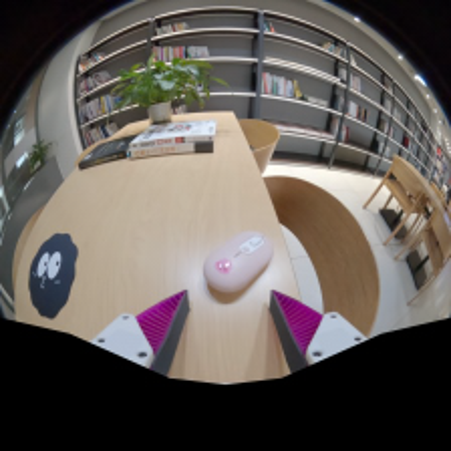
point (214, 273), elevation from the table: 0.032 m.
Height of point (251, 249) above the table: 0.032 m.
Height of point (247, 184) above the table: 0.000 m.
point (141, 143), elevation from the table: 0.046 m.
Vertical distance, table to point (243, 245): 0.033 m.
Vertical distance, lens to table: 0.211 m.
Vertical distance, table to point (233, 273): 0.032 m.
